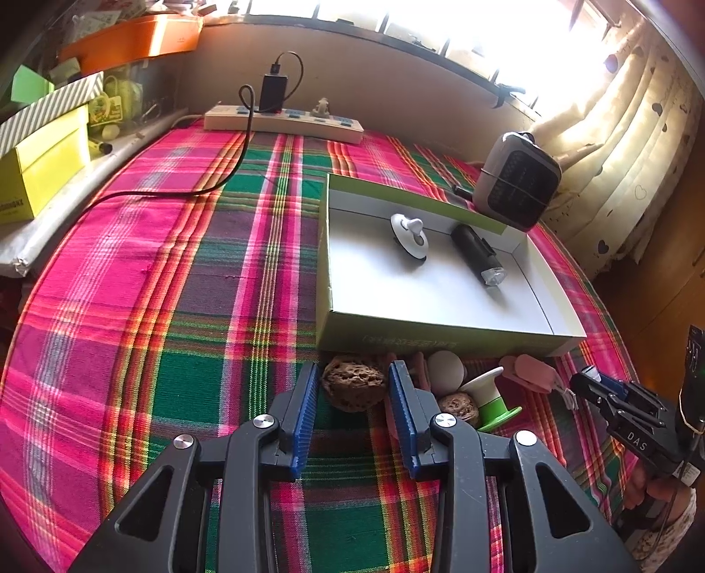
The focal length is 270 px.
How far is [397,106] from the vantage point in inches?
18.23

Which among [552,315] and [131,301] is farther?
[552,315]

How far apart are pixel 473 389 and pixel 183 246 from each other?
8.34 inches

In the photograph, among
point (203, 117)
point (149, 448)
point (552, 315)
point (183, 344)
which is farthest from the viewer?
point (203, 117)

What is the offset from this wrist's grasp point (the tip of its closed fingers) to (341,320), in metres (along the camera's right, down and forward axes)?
(-0.005, -0.025, -0.006)

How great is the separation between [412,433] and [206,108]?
2.114 ft

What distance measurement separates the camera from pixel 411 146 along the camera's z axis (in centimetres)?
47.4

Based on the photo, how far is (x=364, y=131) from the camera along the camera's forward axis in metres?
0.457

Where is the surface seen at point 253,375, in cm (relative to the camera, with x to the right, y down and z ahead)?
(-5.1, 3.9, 13.0)

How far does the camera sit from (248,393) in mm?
123

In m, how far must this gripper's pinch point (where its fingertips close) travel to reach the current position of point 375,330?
0.023

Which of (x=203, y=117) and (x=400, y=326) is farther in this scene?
(x=203, y=117)

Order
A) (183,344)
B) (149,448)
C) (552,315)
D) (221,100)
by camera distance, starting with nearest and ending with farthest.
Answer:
(149,448) < (183,344) < (552,315) < (221,100)

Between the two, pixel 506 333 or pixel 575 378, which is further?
pixel 575 378

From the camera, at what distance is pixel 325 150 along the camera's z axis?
339 mm

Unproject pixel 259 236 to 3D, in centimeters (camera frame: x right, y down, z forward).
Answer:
(-7.0, -4.8, 19.4)

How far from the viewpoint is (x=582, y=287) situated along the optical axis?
0.340 meters

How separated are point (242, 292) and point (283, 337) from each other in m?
0.041

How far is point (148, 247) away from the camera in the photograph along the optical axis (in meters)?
0.154

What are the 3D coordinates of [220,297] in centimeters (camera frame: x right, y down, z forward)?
(-8.0, -0.2, 15.2)

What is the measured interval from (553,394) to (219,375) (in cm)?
25.0

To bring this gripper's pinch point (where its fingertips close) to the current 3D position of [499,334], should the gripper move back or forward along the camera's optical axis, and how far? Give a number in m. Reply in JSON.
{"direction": "forward", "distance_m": 0.019}

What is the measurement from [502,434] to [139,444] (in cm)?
20.9

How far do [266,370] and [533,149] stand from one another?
389 millimetres

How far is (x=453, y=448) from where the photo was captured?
0.206ft

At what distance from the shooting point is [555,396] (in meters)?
0.176

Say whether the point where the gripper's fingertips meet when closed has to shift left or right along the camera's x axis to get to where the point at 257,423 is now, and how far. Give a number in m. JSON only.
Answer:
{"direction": "left", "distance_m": 0.029}
